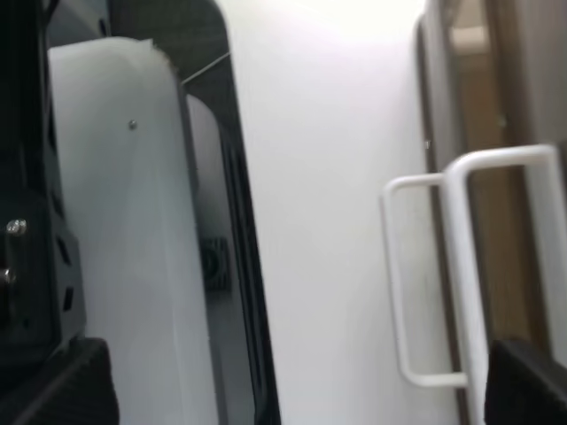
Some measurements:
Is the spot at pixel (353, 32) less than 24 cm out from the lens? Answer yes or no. No
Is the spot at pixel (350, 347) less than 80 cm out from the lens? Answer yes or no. Yes
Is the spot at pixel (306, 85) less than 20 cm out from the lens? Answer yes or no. No
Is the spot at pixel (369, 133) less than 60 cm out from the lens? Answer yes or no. Yes
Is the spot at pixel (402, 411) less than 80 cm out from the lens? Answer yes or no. Yes
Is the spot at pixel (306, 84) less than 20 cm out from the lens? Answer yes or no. No
